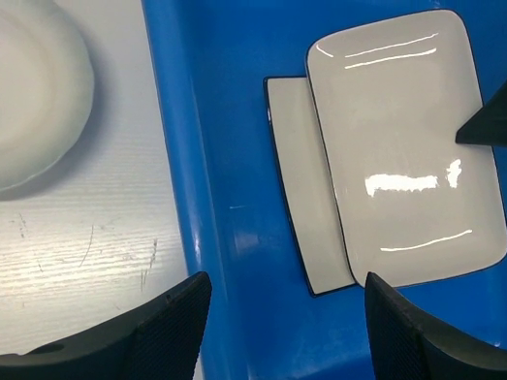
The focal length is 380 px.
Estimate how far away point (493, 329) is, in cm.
43.8
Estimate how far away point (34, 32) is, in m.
0.304
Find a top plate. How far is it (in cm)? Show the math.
Position in the image: (396, 87)
Opposite edges: (381, 22), (436, 279)
Size in the image = sqrt((436 - 381)^2 + (279 - 22)^2) = 263 px
Physical size: about 25.4 cm
Depth = focal length * physical size / size in the image = 380 * 25.4 / 263 = 36.7 cm
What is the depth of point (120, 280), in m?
0.333
